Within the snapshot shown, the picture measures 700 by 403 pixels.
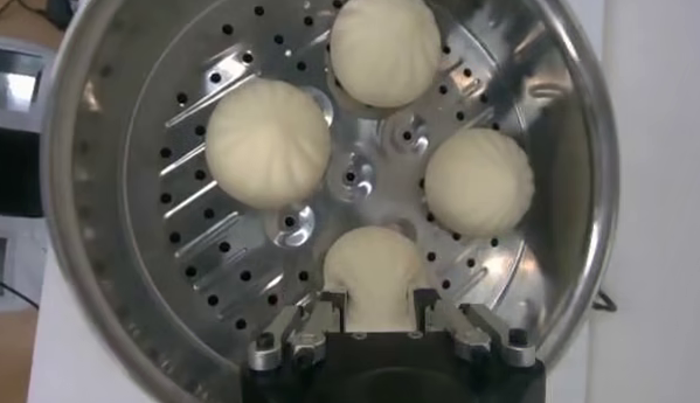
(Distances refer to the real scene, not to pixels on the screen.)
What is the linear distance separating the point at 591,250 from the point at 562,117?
80 millimetres

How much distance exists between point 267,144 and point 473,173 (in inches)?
4.73

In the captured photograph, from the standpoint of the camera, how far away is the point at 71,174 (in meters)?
0.175

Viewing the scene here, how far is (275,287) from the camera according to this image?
247 millimetres

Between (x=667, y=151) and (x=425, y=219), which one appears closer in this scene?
(x=425, y=219)

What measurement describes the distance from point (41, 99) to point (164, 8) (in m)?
0.836

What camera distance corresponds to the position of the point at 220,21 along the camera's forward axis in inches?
9.86

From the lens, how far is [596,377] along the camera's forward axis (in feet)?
1.448

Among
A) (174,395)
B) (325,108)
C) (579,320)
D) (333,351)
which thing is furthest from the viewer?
(325,108)

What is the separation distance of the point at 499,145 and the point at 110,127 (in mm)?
222

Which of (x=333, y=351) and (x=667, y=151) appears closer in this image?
(x=333, y=351)

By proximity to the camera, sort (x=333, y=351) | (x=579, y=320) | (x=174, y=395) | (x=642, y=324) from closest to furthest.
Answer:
(x=333, y=351) < (x=174, y=395) < (x=579, y=320) < (x=642, y=324)

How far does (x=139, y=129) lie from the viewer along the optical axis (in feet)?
0.772

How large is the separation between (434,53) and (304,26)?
9.2 centimetres

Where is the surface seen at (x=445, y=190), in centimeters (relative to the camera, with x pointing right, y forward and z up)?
(5.9, 23.6, 0.6)

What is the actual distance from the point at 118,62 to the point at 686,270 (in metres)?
0.626

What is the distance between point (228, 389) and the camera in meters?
0.225

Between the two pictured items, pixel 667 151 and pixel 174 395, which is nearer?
pixel 174 395

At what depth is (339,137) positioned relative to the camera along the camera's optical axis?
261 mm

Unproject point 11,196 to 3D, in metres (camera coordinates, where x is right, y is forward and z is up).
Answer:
(-0.665, 0.777, 0.009)

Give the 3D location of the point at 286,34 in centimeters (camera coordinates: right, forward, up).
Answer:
(-4.2, 26.2, 11.2)

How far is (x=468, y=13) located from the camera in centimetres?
25.8

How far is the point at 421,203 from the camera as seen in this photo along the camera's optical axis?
0.264 metres
